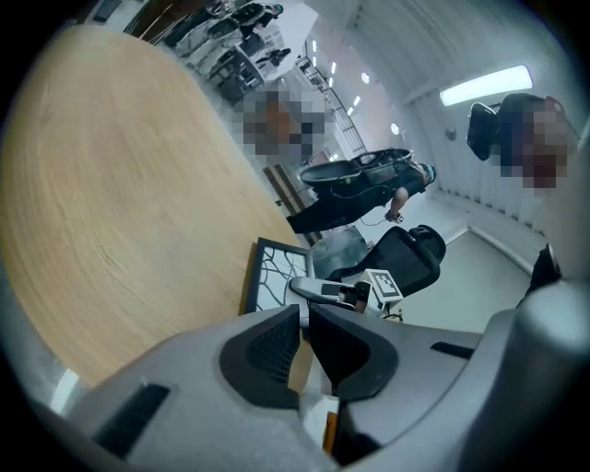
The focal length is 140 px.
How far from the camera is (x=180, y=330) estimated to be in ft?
0.333

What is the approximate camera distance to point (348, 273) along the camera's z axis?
35.88 inches

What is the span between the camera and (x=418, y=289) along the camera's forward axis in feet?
1.686

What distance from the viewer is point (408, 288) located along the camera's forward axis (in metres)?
0.543
